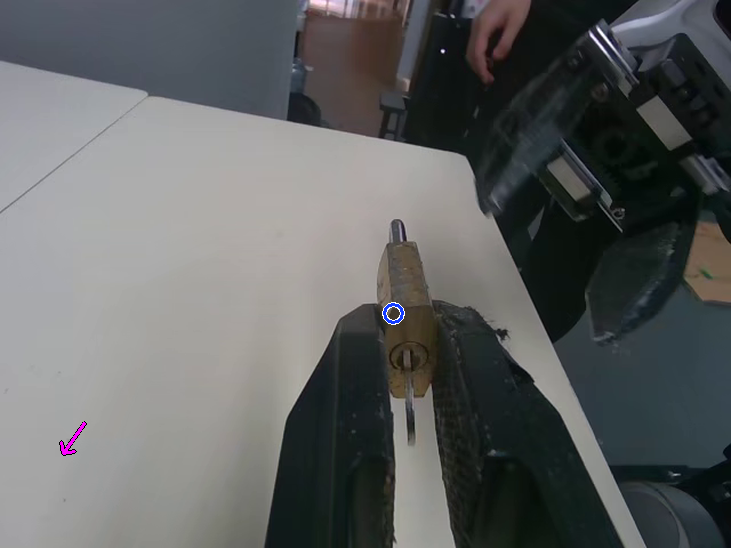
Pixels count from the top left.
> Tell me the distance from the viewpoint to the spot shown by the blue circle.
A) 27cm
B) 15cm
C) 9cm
C
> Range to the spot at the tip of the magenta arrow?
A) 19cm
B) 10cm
A
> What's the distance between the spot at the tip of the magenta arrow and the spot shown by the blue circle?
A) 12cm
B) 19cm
B
